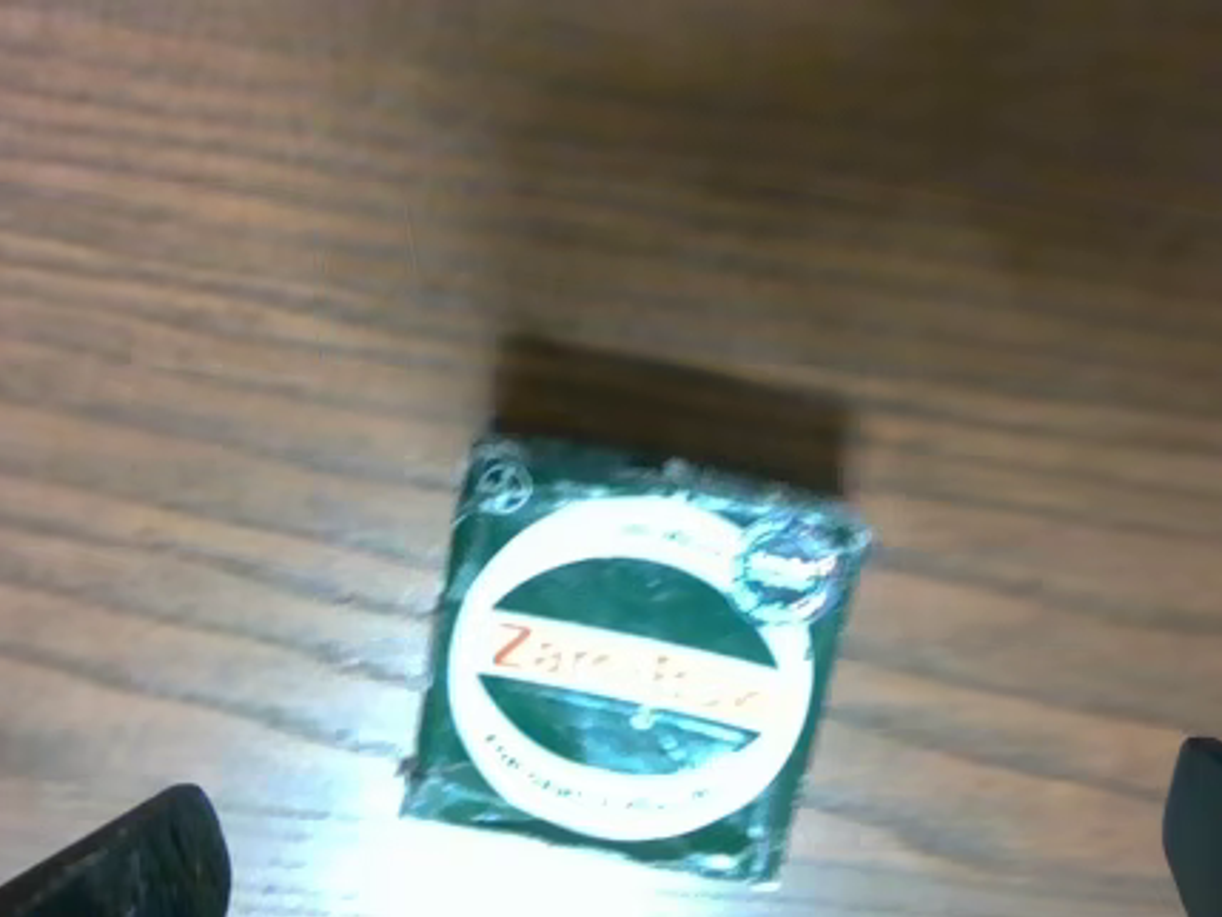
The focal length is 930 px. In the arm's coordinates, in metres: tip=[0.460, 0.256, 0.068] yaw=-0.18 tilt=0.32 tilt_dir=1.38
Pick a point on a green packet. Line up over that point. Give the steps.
Green packet: pixel (642, 610)
Where the gripper would land: (668, 705)
Offset right in the image ≈ -0.004 m
Offset up in the image ≈ 0.016 m
Image right, in the arm's axes = (cos(yaw), sin(yaw)) = (cos(-0.18), sin(-0.18)) = (0.984, -0.179)
Image up, in the arm's axes = (-sin(yaw), cos(yaw)) = (0.179, 0.984)
Move = offset right × image right + offset up × image up = -0.004 × (0.984, -0.179) + 0.016 × (0.179, 0.984) = (-0.001, 0.016) m
New position = tip + move = (0.460, 0.256) + (-0.001, 0.016) = (0.459, 0.272) m
Distance to move = √((-0.001)² + 0.016²) = 0.016 m
Already lined up (within 0.02 m)? 0.016 < 0.02, so yes
